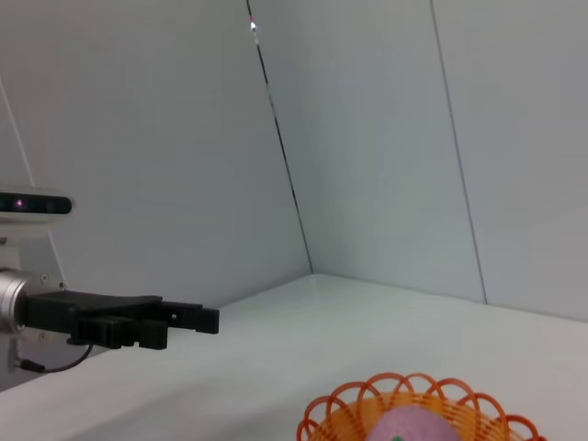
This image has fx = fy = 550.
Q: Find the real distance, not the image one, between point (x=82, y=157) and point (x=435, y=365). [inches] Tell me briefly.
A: I get 24.1 inches.
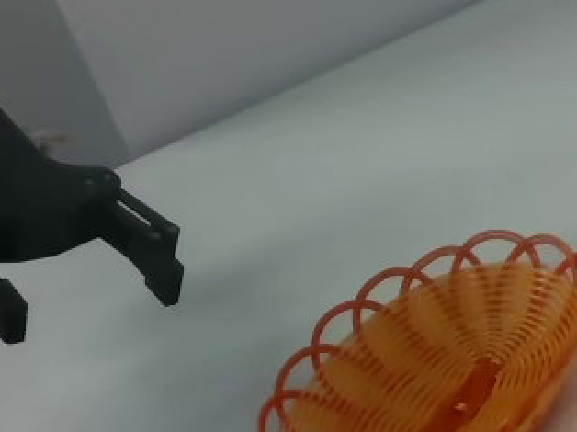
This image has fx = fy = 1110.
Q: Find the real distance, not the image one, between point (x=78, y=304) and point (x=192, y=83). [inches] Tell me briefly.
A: I get 11.5 inches.
